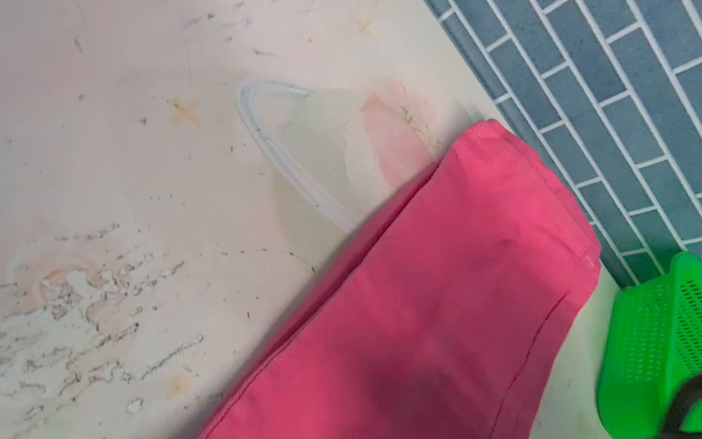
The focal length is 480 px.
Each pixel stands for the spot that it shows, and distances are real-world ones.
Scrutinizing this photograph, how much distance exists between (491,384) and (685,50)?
1.254ft

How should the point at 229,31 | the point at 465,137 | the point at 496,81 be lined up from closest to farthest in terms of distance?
the point at 229,31 → the point at 465,137 → the point at 496,81

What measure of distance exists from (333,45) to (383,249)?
7.35 inches

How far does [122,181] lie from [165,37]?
0.11 meters

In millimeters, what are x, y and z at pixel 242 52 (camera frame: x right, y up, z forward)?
(-86, 125, 387)

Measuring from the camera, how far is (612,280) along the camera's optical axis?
2.194 feet

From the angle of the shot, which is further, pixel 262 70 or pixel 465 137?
pixel 465 137

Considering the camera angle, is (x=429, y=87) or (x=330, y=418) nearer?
(x=330, y=418)

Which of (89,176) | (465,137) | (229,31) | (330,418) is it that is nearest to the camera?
(89,176)

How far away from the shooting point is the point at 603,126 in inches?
22.87

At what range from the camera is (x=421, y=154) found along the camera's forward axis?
0.49m

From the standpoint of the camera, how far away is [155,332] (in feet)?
1.00

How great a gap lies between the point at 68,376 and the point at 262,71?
240 millimetres

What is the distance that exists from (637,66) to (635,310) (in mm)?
289

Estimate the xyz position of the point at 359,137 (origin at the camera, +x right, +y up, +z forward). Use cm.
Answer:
(0.9, 7.1, 44.4)

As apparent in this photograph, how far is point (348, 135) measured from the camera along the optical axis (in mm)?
437

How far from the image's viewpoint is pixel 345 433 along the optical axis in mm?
344

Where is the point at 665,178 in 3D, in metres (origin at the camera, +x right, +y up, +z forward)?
(0.395, 0.047, 0.580)

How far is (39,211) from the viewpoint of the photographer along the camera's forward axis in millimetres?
283

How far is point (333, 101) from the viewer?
17.06 inches

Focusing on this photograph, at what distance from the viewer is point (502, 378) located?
457 mm

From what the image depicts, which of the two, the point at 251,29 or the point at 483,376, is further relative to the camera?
the point at 483,376

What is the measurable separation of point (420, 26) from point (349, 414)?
39.0 centimetres
